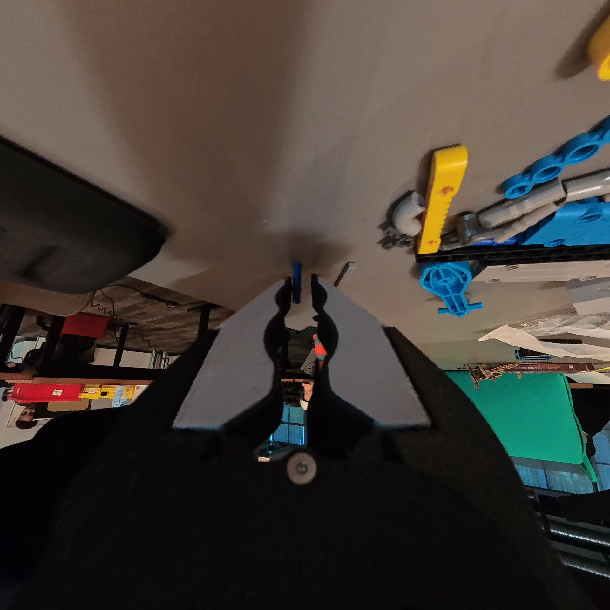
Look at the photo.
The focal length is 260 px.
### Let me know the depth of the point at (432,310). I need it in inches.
9.1 inches

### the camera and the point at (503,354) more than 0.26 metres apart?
Yes

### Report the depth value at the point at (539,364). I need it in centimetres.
67.3 centimetres

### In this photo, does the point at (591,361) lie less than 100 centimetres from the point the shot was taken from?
Yes

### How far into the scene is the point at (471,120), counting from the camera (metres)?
0.069 metres

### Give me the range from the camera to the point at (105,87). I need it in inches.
2.5 inches

